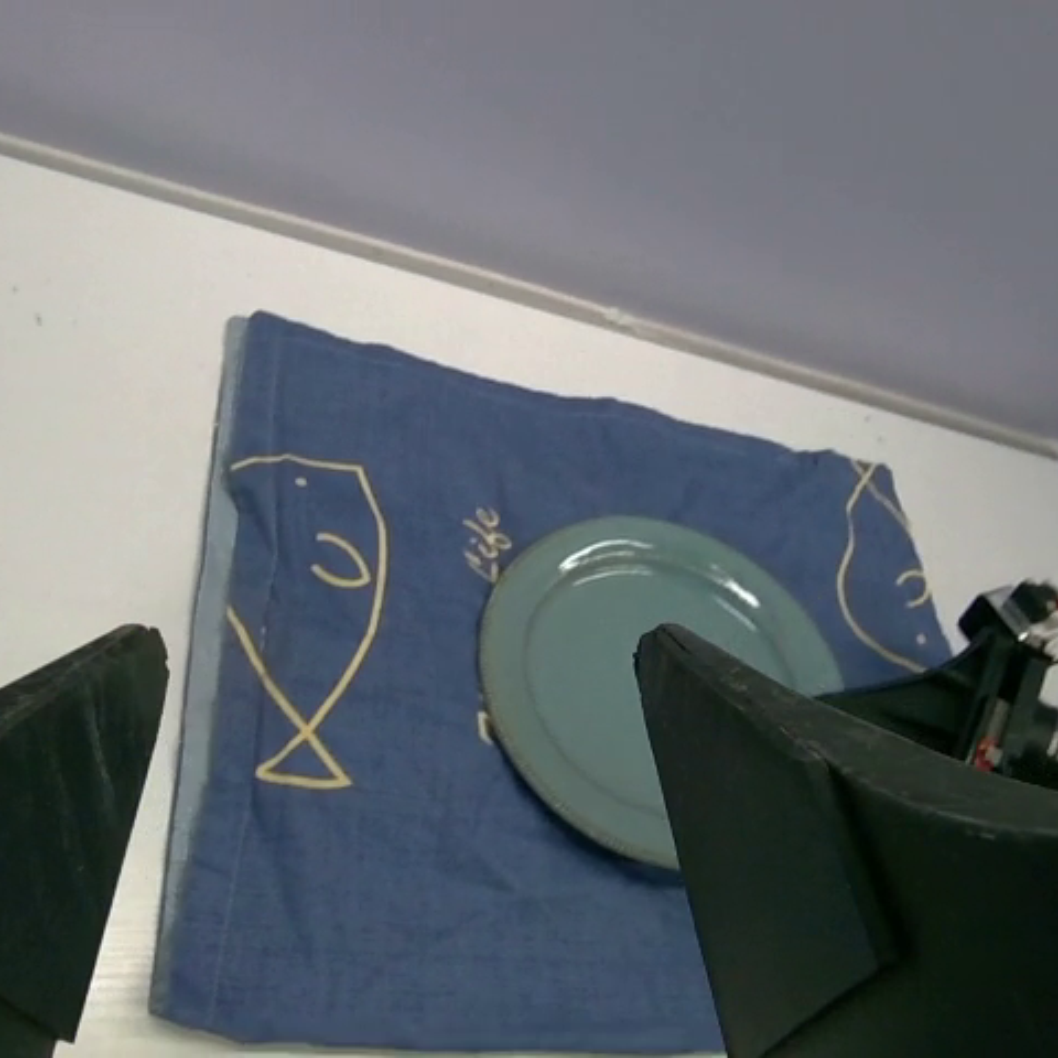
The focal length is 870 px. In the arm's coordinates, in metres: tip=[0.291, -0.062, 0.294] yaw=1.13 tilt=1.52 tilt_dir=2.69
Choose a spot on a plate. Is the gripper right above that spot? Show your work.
Plate: at (569, 616)
Spot straight below the gripper: (197, 943)
Offset right in the picture ≈ 0.187 m
Offset up in the picture ≈ 0.191 m
Picture right, in the arm's axes = (cos(yaw), sin(yaw)) = (cos(1.13), sin(1.13)) = (0.427, 0.904)
Picture up, in the arm's axes = (-sin(yaw), cos(yaw)) = (-0.904, 0.427)
Move = offset right * picture right + offset up * picture up = 0.187 * (0.427, 0.904) + 0.191 * (-0.904, 0.427) = (-0.093, 0.251) m
New position = tip + move = (0.291, -0.062) + (-0.093, 0.251) = (0.198, 0.189) m
Distance to move = sqrt((-0.093)^2 + 0.251^2) = 0.268 m
Lined up (within 0.02 m)? 0.268 >= 0.02, so no
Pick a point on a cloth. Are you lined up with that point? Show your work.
Cloth: at (378, 891)
Spot straight below the gripper: (197, 943)
Offset right in the picture ≈ 0.077 m
Offset up in the picture ≈ 0.026 m
Picture right, in the arm's axes = (cos(yaw), sin(yaw)) = (cos(1.13), sin(1.13)) = (0.427, 0.904)
Picture up, in the arm's axes = (-sin(yaw), cos(yaw)) = (-0.904, 0.427)
Move = offset right * picture right + offset up * picture up = 0.077 * (0.427, 0.904) + 0.026 * (-0.904, 0.427) = (0.009, 0.081) m
New position = tip + move = (0.291, -0.062) + (0.009, 0.081) = (0.300, 0.019) m
Distance to move = sqrt(0.009^2 + 0.081^2) = 0.081 m
Lined up (within 0.02 m)? 0.081 >= 0.02, so no
